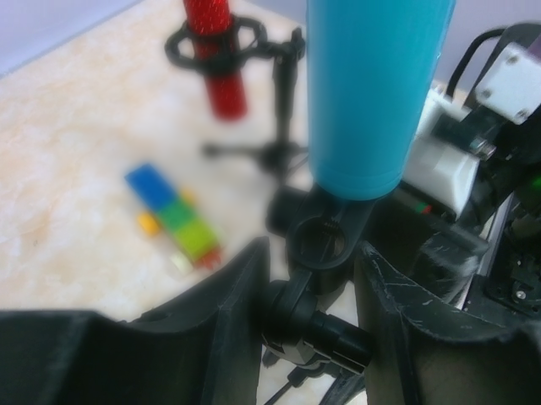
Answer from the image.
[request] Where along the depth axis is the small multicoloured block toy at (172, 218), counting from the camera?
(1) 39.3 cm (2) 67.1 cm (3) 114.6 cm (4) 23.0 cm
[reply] (1)
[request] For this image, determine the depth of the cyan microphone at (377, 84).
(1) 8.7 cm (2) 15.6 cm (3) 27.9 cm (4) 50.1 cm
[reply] (1)
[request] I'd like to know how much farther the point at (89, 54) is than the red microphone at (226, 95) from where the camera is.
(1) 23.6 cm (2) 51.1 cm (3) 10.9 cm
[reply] (1)
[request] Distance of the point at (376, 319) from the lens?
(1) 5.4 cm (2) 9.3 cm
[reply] (2)
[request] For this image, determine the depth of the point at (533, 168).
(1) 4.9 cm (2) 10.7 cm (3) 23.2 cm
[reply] (3)
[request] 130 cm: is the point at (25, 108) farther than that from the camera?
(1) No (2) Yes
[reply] (1)
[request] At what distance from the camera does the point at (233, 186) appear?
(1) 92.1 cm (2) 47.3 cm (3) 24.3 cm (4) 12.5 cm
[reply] (2)
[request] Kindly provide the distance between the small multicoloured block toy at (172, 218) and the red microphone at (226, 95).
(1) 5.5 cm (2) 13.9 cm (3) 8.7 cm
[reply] (2)
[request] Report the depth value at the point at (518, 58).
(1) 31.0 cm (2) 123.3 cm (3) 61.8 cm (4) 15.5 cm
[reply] (4)
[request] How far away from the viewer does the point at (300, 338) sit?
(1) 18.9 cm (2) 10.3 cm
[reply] (2)
